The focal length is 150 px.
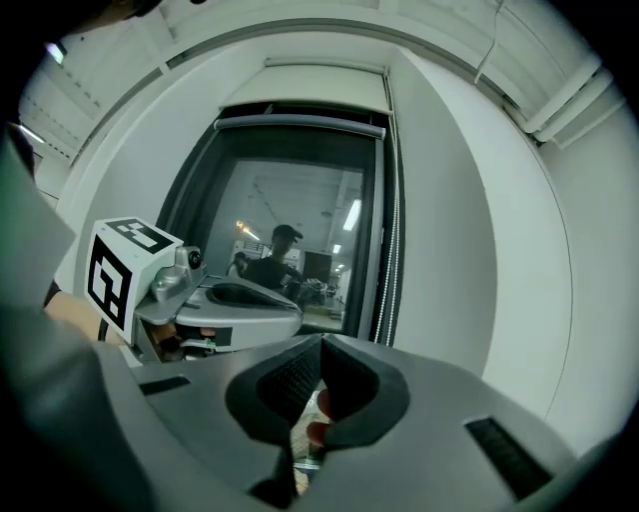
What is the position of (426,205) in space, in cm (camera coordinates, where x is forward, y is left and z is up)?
(28.3, -23.3, 11.3)

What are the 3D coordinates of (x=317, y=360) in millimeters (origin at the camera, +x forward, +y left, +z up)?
(97, 3, -75)

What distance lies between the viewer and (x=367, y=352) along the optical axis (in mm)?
74

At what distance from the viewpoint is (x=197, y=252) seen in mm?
132

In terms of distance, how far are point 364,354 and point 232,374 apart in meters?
0.07

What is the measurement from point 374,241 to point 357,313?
0.669 feet

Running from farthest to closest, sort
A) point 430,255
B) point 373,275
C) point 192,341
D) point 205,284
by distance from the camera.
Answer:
1. point 373,275
2. point 430,255
3. point 205,284
4. point 192,341

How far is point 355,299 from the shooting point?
41.1 cm

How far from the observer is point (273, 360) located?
65 mm

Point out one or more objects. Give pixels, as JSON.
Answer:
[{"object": "pale roller blind", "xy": [324, 90]}, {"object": "white beaded chain", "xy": [396, 276]}]

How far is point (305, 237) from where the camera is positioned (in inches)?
17.28

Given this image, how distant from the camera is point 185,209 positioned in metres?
0.44

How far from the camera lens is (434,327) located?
20.4 cm

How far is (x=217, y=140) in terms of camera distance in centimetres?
47.8

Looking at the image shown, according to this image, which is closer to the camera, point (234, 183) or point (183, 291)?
point (183, 291)

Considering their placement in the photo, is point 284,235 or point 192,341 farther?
point 284,235

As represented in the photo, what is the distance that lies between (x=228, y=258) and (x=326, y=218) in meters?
0.33

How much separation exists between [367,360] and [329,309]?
36.1 centimetres
